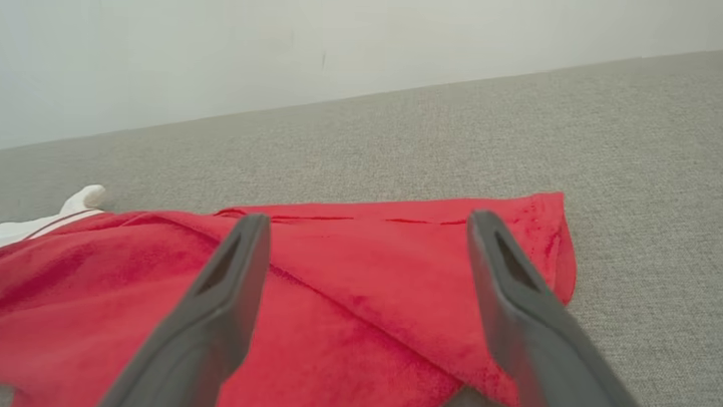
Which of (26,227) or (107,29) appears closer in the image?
(26,227)

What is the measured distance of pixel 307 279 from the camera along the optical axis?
0.209 metres

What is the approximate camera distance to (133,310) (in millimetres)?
238

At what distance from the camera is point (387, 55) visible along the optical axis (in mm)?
638

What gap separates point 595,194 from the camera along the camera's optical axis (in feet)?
0.912

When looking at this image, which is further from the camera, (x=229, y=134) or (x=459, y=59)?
(x=459, y=59)

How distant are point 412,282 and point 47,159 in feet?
1.447

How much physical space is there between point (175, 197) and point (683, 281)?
321 millimetres

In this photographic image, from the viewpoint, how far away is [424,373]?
17.8cm

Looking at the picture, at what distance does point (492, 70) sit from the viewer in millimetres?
631

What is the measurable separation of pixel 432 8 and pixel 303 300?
19.58 inches

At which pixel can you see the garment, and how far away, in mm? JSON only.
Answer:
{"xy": [345, 286], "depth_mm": 204}

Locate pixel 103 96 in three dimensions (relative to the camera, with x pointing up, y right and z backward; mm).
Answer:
(153, -367, -718)

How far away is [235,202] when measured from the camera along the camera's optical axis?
33.8 centimetres

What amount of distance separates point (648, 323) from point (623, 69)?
31.7 cm

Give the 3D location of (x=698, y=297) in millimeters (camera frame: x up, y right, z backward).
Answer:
(-42, 153, -212)

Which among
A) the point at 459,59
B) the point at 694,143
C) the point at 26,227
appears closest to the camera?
the point at 694,143

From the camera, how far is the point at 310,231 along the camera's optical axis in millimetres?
248
